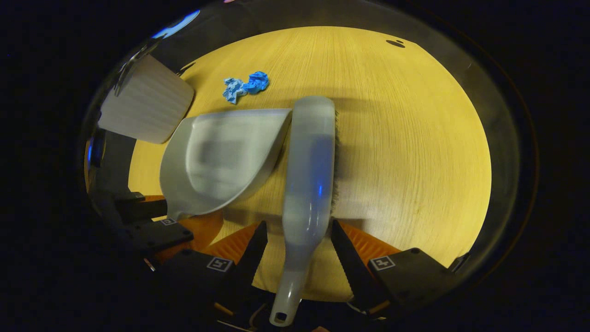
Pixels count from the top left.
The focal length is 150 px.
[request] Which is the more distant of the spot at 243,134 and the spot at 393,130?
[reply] spot at 243,134
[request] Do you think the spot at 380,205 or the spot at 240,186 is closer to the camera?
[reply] spot at 380,205
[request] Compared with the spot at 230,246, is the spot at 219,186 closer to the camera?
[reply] No.
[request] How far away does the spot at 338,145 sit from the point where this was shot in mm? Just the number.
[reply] 163
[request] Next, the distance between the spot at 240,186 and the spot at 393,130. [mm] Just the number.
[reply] 208
